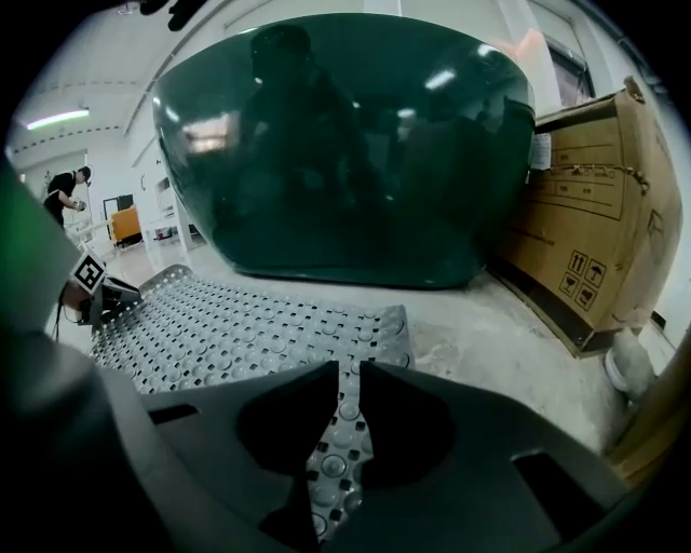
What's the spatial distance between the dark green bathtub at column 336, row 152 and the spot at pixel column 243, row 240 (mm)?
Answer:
279
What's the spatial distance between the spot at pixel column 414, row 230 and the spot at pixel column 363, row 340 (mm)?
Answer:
210
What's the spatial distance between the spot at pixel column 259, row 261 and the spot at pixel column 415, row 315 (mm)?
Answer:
367
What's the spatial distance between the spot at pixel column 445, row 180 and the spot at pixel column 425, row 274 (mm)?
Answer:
190
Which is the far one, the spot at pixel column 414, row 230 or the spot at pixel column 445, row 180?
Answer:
spot at pixel column 414, row 230
